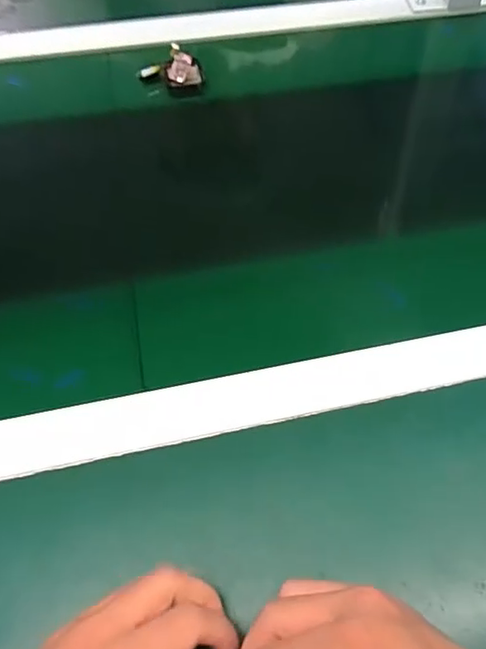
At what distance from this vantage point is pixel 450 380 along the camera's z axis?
0.371 metres

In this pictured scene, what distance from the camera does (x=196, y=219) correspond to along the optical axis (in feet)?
2.913

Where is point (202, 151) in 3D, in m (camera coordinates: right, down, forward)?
(-0.052, -0.252, 0.862)

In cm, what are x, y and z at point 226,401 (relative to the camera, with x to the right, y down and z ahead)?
(-0.8, 5.4, 37.7)

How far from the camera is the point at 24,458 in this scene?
1.219ft

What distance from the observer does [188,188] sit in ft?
2.886

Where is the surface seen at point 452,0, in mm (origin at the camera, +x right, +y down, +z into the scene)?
(230, -347, 600)

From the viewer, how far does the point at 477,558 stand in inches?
12.34

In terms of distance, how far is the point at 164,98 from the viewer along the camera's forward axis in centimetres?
57.5

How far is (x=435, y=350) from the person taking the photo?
383mm

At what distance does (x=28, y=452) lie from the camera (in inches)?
14.72

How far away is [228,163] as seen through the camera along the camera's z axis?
859mm
